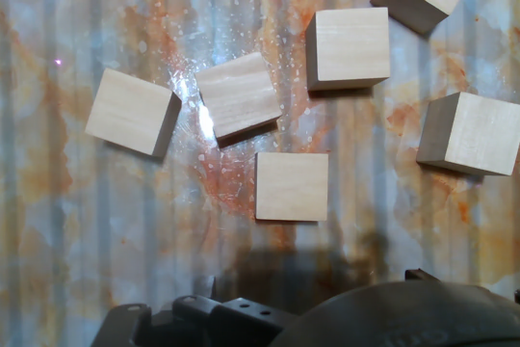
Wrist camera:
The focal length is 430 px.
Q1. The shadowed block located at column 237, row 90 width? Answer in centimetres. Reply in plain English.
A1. The shadowed block located at column 237, row 90 has a width of 5.8 centimetres.

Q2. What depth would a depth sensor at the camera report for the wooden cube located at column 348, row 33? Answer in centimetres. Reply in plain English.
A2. Looking through the camera, the wooden cube located at column 348, row 33 is about 36.7 centimetres away.

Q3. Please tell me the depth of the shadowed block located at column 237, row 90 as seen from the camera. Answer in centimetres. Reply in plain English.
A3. The estimated depth of the shadowed block located at column 237, row 90 from the camera is 37.0 centimetres.

